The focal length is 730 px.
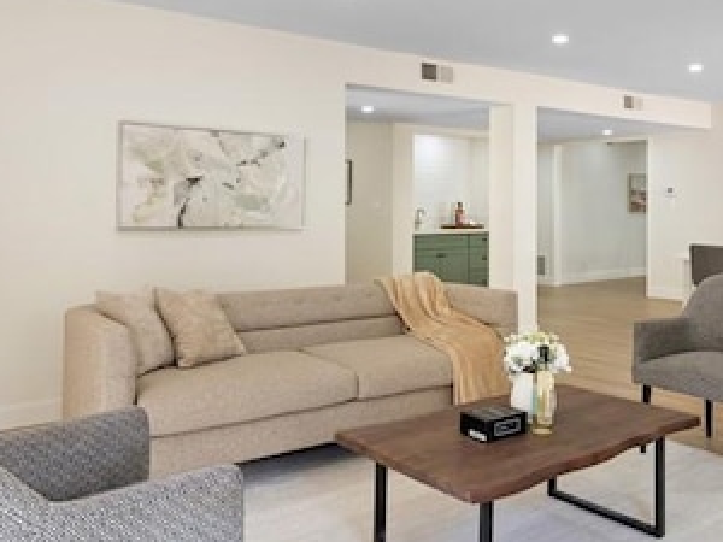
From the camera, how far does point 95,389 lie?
3.22 m

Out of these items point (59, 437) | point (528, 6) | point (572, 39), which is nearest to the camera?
point (59, 437)

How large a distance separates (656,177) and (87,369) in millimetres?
7807

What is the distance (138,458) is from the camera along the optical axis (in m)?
2.29

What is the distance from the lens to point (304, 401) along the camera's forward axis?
3.40 metres

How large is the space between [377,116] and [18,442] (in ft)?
21.4

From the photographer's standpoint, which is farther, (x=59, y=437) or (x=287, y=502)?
(x=287, y=502)

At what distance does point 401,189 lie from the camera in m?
8.75

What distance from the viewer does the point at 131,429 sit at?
89.7 inches

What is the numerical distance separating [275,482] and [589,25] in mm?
3388

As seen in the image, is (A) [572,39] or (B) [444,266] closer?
(A) [572,39]

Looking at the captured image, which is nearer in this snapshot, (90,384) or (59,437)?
(59,437)

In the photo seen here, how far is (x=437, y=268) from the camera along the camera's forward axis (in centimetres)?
924

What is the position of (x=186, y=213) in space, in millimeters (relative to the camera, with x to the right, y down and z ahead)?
(-1061, -373, 4622)

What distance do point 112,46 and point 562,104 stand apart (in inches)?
162

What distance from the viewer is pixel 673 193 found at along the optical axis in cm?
887

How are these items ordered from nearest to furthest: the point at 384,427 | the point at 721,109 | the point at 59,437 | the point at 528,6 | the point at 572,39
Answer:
the point at 59,437 < the point at 384,427 < the point at 528,6 < the point at 572,39 < the point at 721,109

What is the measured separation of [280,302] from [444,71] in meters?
2.72

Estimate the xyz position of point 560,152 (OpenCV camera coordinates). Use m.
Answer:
(2.97, -1.76, 10.42)

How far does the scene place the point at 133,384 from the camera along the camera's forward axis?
3.20m

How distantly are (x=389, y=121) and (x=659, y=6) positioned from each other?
4649 mm

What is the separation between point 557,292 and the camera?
9.60 m

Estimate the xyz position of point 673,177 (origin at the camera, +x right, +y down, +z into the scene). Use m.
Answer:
(3.99, -1.20, 8.83)
